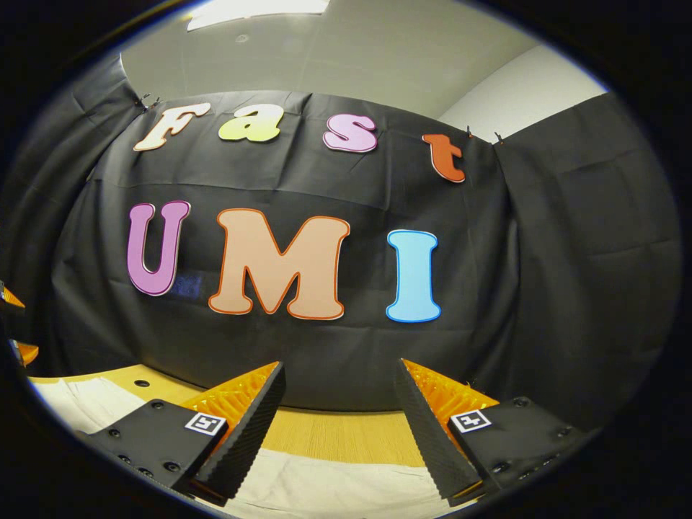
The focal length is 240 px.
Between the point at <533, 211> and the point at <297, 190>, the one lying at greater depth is the point at <533, 211>.
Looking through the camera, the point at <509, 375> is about 630 mm away.
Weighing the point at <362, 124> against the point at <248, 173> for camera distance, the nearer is the point at <248, 173>.
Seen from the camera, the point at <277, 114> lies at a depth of 697 mm.
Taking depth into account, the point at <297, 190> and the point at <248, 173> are 173 mm apart.
